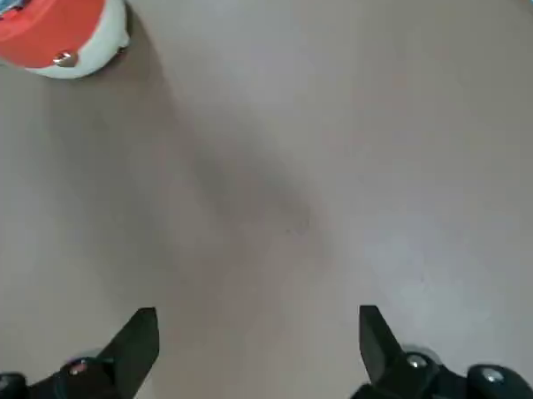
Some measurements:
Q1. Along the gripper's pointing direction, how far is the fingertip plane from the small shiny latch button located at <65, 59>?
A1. 28.5 cm

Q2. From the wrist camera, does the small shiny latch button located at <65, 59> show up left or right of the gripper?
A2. left

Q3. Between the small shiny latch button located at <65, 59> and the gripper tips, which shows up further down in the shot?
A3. the gripper tips

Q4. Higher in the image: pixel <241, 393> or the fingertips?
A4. the fingertips

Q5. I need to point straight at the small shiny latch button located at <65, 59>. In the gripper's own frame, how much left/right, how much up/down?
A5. 25.7 cm to the left; 18.2 cm up

